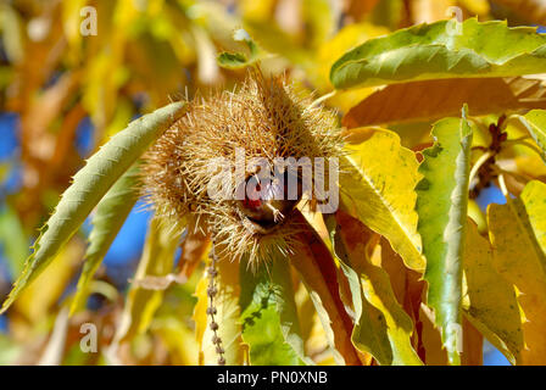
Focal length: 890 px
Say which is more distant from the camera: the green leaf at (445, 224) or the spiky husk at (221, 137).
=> the spiky husk
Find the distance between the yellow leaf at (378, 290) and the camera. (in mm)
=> 375 millimeters
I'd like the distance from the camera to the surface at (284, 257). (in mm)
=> 409 millimeters
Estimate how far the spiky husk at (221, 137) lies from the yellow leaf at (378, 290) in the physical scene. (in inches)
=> 3.7 inches
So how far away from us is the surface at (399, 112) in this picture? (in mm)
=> 419 millimeters
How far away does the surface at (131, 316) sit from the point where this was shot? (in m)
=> 0.510 meters
